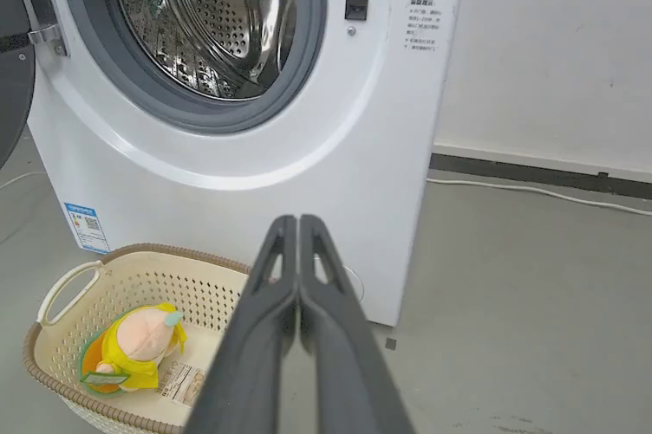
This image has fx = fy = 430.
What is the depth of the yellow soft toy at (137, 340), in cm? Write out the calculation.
Real size ≈ 7.9 cm
Edge pixels: (112, 322), (162, 359)
Size in the image = sqrt((162 - 112)^2 + (359 - 322)^2) = 62 px
Distance = focal length * real size / size in the image = 430 * 7.9 / 62 = 54.8 cm
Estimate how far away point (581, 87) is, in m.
0.866
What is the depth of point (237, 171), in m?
0.599
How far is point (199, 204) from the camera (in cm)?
63.8
